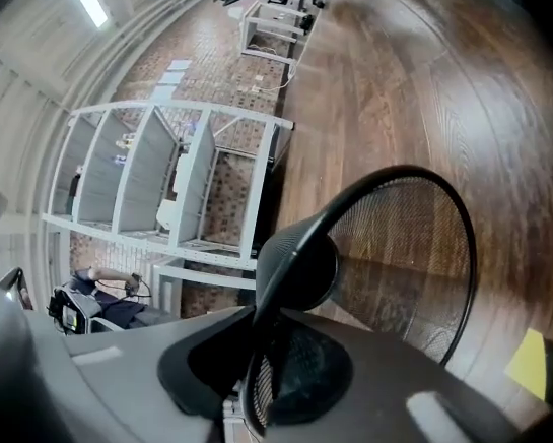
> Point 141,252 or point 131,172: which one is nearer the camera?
point 131,172
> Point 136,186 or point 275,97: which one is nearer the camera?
point 136,186
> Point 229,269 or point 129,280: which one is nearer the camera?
point 129,280
